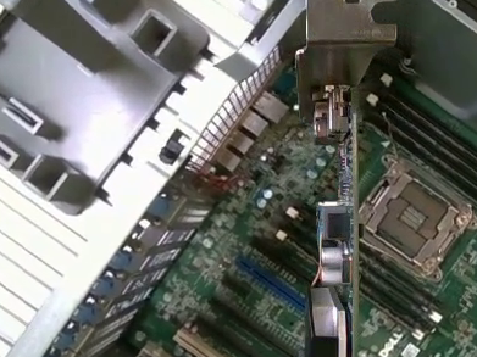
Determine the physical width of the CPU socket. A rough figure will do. About 3 inches.
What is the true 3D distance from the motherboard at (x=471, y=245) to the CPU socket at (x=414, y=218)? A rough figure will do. About 2 inches.
